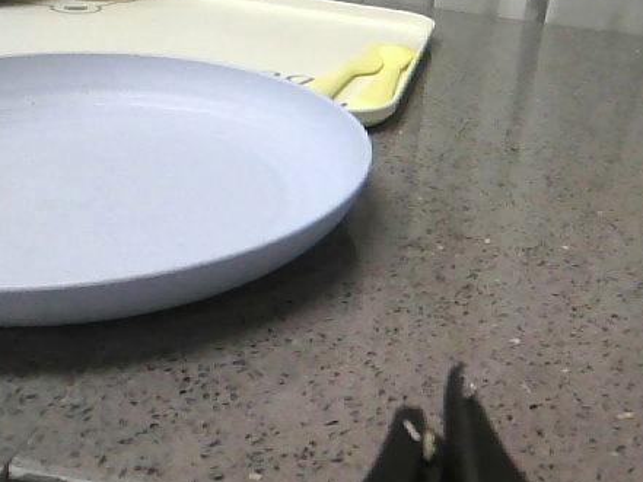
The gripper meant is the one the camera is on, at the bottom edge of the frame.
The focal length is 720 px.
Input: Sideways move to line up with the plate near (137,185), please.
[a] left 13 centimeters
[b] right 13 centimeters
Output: a
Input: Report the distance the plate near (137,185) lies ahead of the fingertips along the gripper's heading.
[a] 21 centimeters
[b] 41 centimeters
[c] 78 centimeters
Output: a
